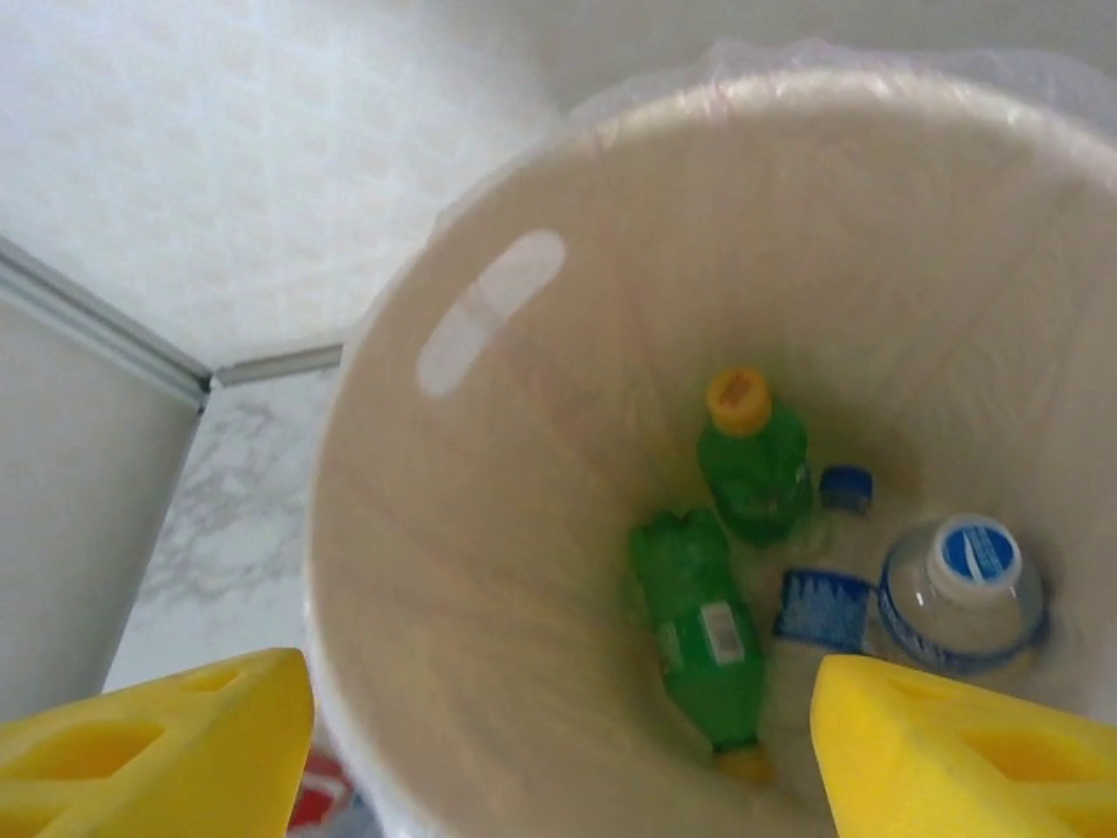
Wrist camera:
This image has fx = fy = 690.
If the green bottle @ (x=754, y=437) were laid flat and centered on top of the orange cap @ (x=739, y=397), would it overhang the edges? -> yes
If you rescaled a life-size picture of the orange cap @ (x=739, y=397) to the real size of the green bottle @ (x=754, y=437), would it get smaller? -> no
